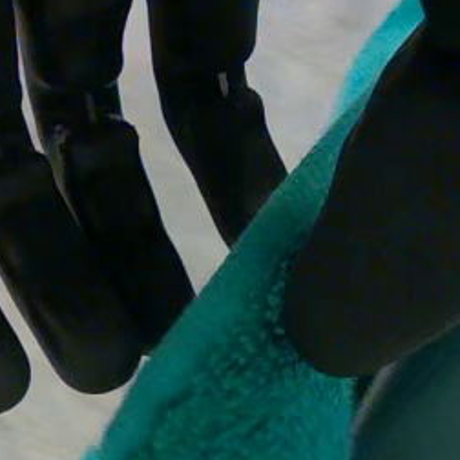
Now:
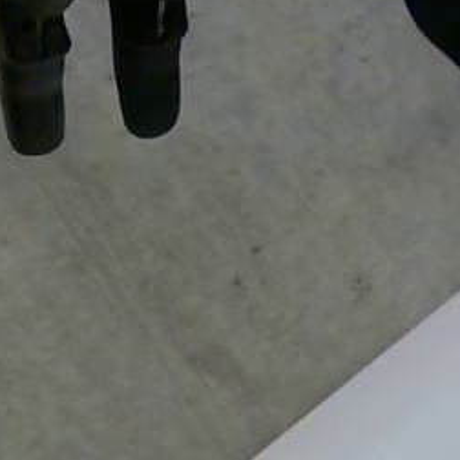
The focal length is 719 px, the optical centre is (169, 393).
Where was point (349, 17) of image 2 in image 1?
out of view
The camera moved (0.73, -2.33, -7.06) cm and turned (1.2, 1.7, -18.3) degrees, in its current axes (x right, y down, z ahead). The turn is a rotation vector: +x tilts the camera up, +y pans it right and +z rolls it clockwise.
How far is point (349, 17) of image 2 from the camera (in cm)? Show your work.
Match in image 1: out of view, so can't triangulate
Estimated depth ≈ 75.2 cm
